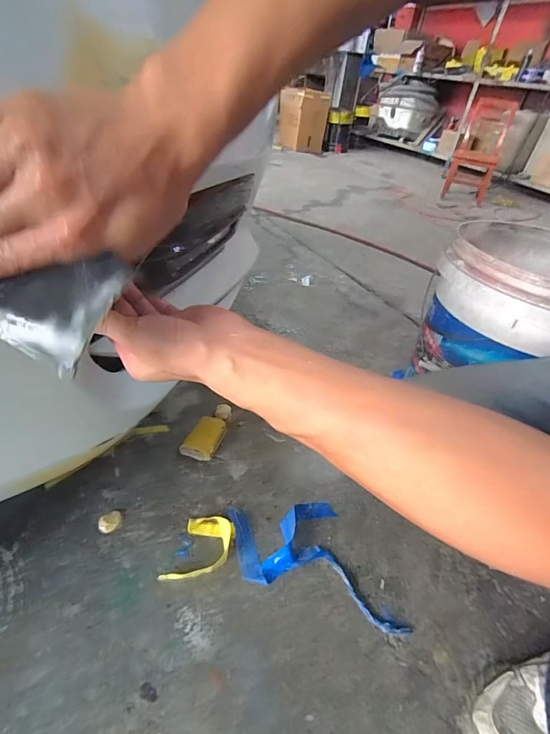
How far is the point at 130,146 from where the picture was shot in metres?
0.203

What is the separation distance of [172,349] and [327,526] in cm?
42.7

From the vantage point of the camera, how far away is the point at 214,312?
0.273 metres

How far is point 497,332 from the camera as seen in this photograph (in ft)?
1.688

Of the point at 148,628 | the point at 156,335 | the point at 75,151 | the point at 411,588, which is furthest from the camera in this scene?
the point at 411,588

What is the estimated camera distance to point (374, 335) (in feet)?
3.211

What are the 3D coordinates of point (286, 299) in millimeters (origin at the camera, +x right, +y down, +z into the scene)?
(35, -201, 1095)

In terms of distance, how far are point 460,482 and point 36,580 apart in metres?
0.520

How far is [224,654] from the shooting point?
421 millimetres

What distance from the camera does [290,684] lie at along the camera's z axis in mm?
407

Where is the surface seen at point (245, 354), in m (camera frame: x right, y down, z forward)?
(-0.020, -0.009, 0.242)

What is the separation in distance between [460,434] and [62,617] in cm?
49.2

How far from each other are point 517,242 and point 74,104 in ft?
2.438

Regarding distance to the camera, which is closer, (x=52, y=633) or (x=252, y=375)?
(x=252, y=375)

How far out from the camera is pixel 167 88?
0.204 meters

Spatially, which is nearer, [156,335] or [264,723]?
[156,335]

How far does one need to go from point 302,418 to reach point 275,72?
200 mm

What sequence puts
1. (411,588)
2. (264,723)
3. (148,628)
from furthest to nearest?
(411,588) → (148,628) → (264,723)

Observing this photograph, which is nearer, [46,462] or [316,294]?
[46,462]

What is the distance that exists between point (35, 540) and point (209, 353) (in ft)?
1.463

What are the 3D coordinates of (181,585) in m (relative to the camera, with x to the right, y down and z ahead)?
(-0.119, 0.280, 0.471)

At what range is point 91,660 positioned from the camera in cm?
40.1

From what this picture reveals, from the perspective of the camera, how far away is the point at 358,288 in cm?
120.0
